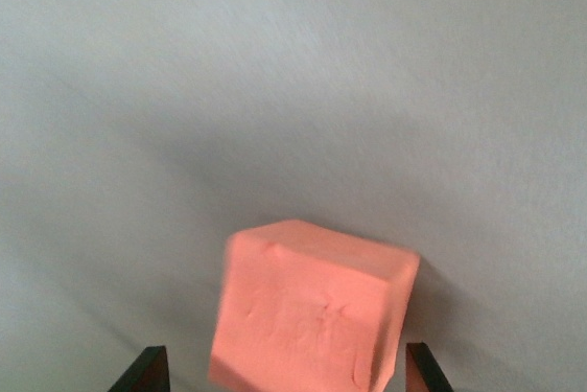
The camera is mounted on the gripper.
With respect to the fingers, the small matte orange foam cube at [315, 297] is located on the right.
